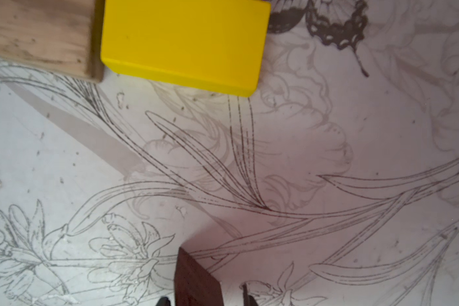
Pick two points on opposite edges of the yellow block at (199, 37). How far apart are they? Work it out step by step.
True size: about 6.0 cm
Endpoints: (104, 21), (263, 49)
Size in the image = sqrt((263 - 104)^2 + (49 - 21)^2) = 161 px
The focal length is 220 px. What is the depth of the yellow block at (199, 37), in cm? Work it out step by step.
Distance from the camera = focal length * true size / size in the image = 220 * 6.0 / 161 = 8.2 cm
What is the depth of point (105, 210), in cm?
10.8
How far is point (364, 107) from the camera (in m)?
0.10
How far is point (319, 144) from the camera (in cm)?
10.7
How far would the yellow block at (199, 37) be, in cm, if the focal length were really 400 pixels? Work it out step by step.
Distance from the camera = focal length * true size / size in the image = 400 * 6.0 / 161 = 14.9 cm
